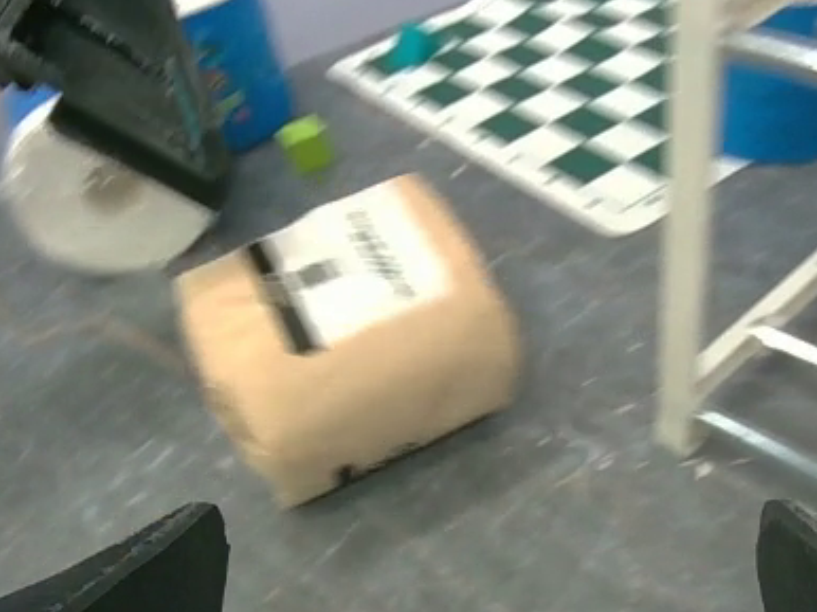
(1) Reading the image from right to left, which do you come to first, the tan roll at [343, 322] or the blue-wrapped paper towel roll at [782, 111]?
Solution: The blue-wrapped paper towel roll
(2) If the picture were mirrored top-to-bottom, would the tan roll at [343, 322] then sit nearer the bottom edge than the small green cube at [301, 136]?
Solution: No
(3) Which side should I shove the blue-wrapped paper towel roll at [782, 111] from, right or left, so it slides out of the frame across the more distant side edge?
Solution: Right
